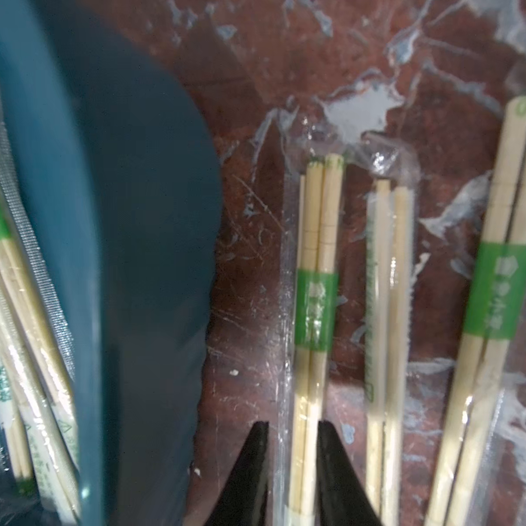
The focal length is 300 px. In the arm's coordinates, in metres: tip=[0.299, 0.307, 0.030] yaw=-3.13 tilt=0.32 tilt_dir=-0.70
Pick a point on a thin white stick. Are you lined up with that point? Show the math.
Thin white stick: pixel (520, 106)
Where the gripper would land: (305, 393)
Gap right in the picture ≈ 0.056 m
Gap up in the picture ≈ 0.090 m
Picture right, in the arm's axes = (cos(yaw), sin(yaw)) = (cos(-3.13), sin(-3.13)) = (-1.000, -0.012)
Picture up, in the arm's axes = (-sin(yaw), cos(yaw)) = (0.012, -1.000)
Move = gap right × picture right + gap up × picture up = 0.056 × (-1.000, -0.012) + 0.090 × (0.012, -1.000) = (-0.055, -0.091) m
Target = tip + move = (0.299, 0.307) + (-0.055, -0.091) = (0.244, 0.216) m
Length of the move = √((-0.055)² + (-0.091)²) = 0.106 m
Lined up (within 0.02 m)? 0.106 ≥ 0.02, so no
